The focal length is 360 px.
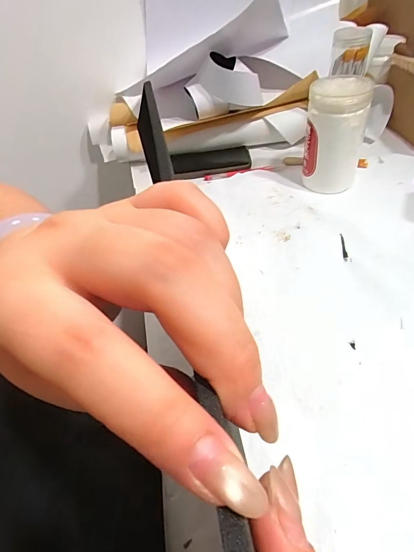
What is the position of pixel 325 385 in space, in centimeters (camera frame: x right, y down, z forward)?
(11.5, 10.6, 34.4)

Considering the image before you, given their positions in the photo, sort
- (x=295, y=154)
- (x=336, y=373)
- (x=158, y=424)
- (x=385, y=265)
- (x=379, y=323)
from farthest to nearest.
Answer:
(x=295, y=154)
(x=385, y=265)
(x=379, y=323)
(x=336, y=373)
(x=158, y=424)

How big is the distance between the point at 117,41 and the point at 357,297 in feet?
2.62

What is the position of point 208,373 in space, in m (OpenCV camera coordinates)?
(0.000, 0.025, 0.093)

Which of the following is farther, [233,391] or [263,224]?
[263,224]

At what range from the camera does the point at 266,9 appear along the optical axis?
1.856ft

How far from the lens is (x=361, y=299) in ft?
1.37

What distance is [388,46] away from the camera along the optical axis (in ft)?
2.14

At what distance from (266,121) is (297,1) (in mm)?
304

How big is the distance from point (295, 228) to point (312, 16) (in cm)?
49.6

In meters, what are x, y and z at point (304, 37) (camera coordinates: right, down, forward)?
(0.178, -0.435, 0.646)

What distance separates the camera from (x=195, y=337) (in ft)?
0.30

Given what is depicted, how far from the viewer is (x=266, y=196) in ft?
1.85

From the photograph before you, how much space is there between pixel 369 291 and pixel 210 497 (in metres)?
0.40

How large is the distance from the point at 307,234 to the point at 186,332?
1.439 ft

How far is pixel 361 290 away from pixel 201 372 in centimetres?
38.1

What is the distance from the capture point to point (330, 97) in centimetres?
46.9

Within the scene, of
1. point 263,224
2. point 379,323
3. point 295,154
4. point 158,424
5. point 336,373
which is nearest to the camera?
point 158,424

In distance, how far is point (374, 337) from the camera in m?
0.38

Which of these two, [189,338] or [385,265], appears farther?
[385,265]

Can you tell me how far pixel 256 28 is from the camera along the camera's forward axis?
2.025ft

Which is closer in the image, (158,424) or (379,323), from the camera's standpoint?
(158,424)

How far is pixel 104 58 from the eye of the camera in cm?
89.6
